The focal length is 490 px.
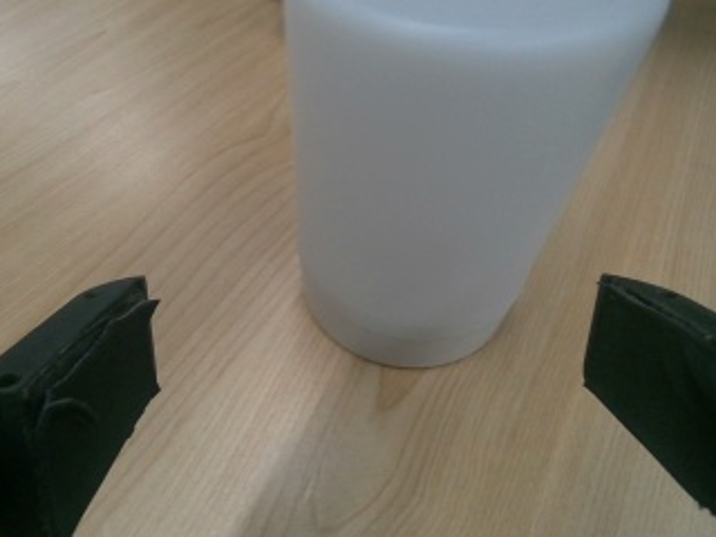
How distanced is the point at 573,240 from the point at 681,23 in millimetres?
234

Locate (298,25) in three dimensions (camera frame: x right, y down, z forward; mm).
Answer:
(-13, -53, 104)

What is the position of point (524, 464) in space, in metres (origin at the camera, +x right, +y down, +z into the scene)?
(0.054, 0.064, 0.163)

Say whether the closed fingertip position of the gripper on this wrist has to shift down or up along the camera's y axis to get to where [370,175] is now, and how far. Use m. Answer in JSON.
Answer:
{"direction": "up", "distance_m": 0.030}

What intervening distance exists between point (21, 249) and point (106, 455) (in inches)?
6.78

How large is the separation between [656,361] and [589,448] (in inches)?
3.98

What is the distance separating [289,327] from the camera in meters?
0.187

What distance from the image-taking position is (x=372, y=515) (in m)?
0.150

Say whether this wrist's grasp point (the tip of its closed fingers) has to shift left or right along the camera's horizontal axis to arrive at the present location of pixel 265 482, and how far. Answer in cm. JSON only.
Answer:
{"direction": "left", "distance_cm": 2.9}

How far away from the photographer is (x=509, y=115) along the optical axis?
99 mm

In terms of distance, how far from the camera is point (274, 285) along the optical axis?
0.652ft

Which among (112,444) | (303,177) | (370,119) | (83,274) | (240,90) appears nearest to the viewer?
(112,444)

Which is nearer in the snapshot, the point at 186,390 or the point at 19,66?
the point at 186,390

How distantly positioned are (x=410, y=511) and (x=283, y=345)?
0.071 meters

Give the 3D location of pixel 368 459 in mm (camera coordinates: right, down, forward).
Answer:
(3, 63, 160)

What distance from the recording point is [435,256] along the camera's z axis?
0.430 ft

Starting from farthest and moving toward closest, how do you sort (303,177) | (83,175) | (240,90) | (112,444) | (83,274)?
(240,90)
(83,175)
(83,274)
(303,177)
(112,444)

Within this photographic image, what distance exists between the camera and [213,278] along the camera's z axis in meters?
0.199

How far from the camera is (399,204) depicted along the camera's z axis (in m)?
0.120

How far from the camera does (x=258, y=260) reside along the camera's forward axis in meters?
0.206

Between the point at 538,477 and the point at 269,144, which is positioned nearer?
the point at 538,477

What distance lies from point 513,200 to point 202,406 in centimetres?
12.1

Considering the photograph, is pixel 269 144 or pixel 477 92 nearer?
pixel 477 92

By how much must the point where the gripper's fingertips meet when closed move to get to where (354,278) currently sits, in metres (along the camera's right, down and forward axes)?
(-0.001, -0.004, 0.034)

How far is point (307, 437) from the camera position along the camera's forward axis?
0.162m

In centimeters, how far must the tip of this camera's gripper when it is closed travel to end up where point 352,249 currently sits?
2.8
